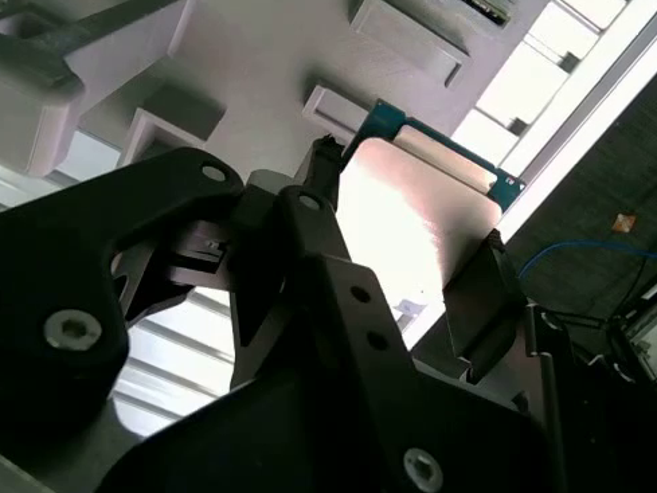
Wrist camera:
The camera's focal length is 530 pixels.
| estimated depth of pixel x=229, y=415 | 7 cm |
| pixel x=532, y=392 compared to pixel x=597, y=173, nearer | pixel x=532, y=392 |
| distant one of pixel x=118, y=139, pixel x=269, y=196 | pixel x=118, y=139 |
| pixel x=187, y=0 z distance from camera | 25 cm |
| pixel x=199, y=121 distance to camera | 26 cm |
